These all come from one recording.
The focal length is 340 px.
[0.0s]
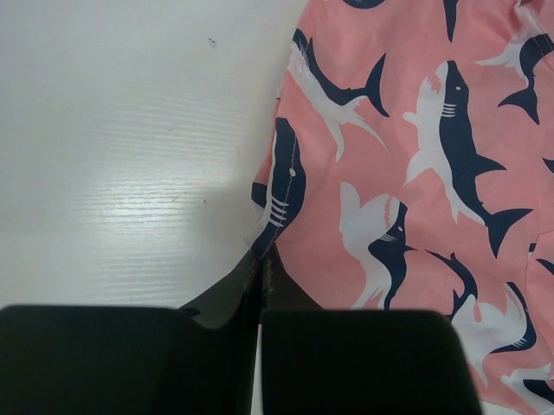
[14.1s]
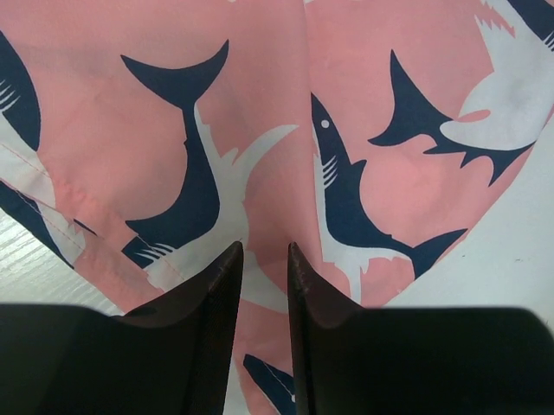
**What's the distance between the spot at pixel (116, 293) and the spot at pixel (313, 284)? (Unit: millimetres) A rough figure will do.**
Roughly 109 millimeters.

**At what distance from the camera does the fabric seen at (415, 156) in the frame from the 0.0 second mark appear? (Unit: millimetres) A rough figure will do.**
Roughly 269 millimeters.

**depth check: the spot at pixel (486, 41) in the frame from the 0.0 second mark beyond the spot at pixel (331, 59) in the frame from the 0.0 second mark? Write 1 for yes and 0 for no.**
1

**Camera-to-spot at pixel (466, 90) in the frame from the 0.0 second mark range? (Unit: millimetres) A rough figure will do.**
Roughly 282 millimeters.

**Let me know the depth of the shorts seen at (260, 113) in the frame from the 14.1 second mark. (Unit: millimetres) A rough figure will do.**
Roughly 154 millimeters.

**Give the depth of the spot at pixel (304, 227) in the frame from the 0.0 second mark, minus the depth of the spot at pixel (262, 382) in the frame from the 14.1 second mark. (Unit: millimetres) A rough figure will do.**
45 millimeters.

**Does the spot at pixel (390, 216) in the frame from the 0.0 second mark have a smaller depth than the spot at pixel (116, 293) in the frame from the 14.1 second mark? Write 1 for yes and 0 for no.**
0

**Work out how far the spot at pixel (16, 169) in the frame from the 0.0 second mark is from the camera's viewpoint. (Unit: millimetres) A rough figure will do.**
Roughly 221 millimeters.

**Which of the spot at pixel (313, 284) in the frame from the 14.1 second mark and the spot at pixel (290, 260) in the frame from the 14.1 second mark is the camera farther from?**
The spot at pixel (290, 260) in the frame from the 14.1 second mark.

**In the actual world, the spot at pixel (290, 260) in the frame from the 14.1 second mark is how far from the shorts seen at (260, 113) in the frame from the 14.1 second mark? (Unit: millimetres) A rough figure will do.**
Roughly 69 millimeters.

